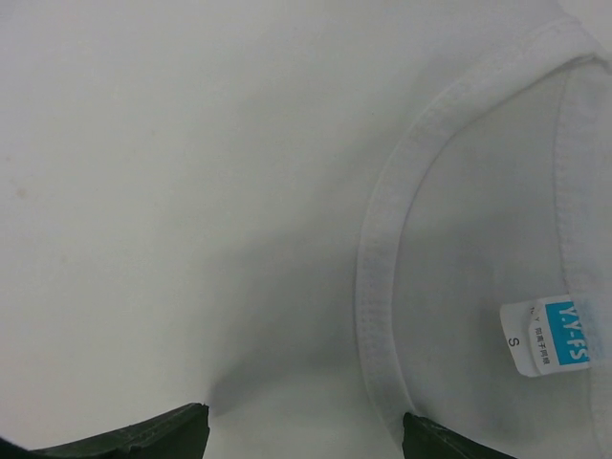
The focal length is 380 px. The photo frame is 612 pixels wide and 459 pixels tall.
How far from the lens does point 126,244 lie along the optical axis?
142 mm

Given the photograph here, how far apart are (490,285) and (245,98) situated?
0.354 ft

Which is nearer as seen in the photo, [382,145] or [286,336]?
[382,145]

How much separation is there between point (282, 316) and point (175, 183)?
6.2 centimetres

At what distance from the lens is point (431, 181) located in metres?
0.132

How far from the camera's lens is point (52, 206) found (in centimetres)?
14.2

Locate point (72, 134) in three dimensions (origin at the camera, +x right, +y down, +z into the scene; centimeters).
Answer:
(-8.3, -3.4, 13.4)

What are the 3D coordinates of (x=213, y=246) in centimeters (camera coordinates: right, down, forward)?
(-3.3, 0.7, 13.7)

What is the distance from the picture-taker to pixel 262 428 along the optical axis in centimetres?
15.4

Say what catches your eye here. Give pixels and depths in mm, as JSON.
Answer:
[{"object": "blue neck label", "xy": [545, 335], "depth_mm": 132}]

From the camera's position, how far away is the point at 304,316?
0.465ft

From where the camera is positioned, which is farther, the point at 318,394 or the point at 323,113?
the point at 318,394

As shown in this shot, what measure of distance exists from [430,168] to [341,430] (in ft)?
0.346

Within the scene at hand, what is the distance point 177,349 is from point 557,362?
141mm

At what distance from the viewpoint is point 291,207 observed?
13.0 centimetres

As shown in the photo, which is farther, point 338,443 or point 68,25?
point 338,443

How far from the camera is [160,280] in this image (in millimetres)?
144

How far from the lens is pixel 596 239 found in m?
0.127
